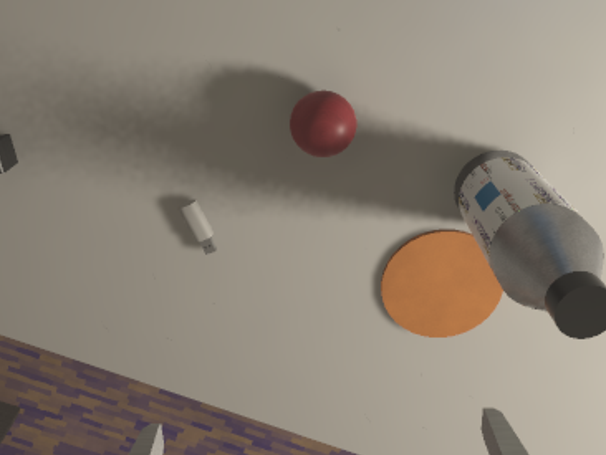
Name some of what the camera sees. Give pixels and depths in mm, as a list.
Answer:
- ball [323, 123]: 354 mm
- plug [197, 225]: 422 mm
- bottle [535, 242]: 306 mm
- coaster [439, 285]: 448 mm

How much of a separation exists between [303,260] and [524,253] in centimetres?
17.8

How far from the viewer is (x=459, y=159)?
40.7 centimetres

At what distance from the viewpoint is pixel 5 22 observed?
14.60 inches

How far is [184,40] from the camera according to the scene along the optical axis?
37.4cm

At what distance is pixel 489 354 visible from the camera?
0.481 m

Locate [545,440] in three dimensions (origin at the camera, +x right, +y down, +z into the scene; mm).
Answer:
(207, 180, 521)

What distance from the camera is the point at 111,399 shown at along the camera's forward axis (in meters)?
1.622

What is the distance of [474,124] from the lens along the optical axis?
0.396m

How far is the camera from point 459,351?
48.0 cm

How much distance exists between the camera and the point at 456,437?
520 mm

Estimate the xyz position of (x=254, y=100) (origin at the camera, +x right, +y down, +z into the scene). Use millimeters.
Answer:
(-32, -85, 391)
